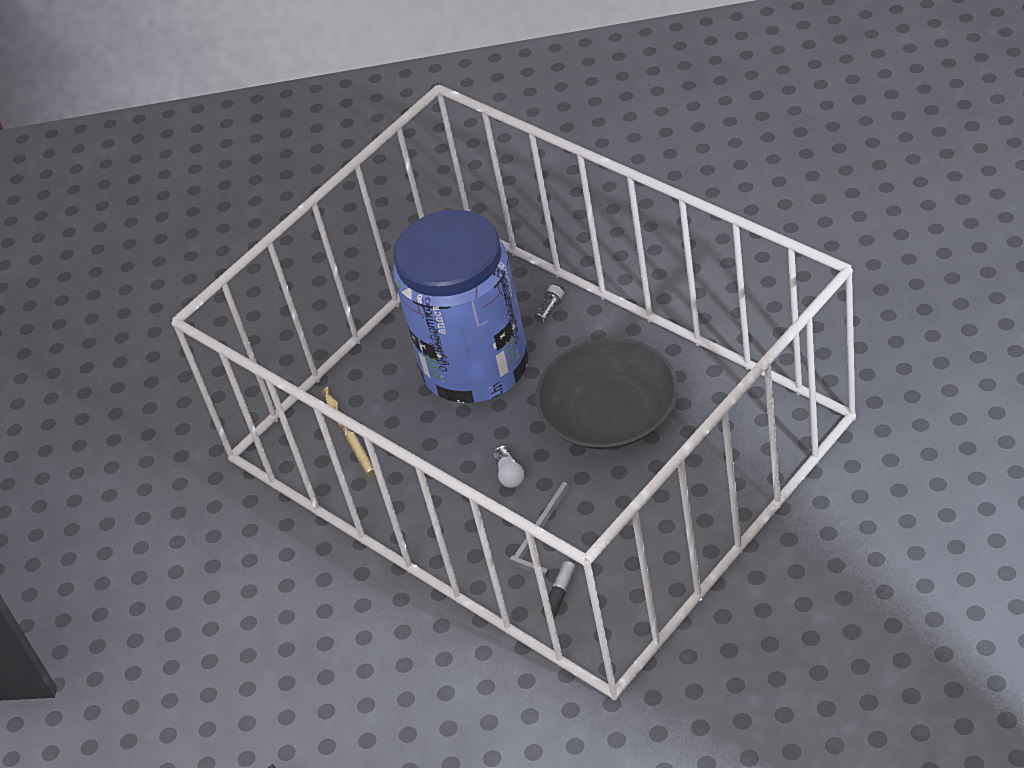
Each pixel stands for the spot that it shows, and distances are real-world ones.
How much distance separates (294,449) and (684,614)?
302 mm

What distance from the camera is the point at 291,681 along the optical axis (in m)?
1.330

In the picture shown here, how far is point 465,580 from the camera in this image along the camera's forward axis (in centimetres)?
136.4

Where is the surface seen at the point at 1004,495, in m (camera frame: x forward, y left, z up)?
(1.342, -0.348, -0.079)

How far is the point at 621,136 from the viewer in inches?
64.95

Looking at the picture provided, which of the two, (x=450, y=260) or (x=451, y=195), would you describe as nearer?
(x=450, y=260)

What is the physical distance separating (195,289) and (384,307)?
17.5cm

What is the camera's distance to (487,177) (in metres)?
1.641

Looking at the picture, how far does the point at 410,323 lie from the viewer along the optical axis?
142.7 cm

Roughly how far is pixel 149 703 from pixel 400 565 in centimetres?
20.1

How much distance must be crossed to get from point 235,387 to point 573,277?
317 millimetres

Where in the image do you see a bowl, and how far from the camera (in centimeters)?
[606,393], 145.5 centimeters

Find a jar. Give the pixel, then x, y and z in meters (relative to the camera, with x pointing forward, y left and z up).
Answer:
(460, 306), at (1.386, 0.038, 0.057)

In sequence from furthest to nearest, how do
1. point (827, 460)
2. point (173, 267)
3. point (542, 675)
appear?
point (173, 267) → point (827, 460) → point (542, 675)

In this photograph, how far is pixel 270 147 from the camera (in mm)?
1711

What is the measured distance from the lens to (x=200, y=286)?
1.606 meters

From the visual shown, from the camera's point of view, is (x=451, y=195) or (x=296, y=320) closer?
(x=296, y=320)

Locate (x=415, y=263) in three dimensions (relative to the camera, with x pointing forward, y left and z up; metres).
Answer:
(1.391, 0.071, 0.088)

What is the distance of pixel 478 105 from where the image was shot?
1.456 metres
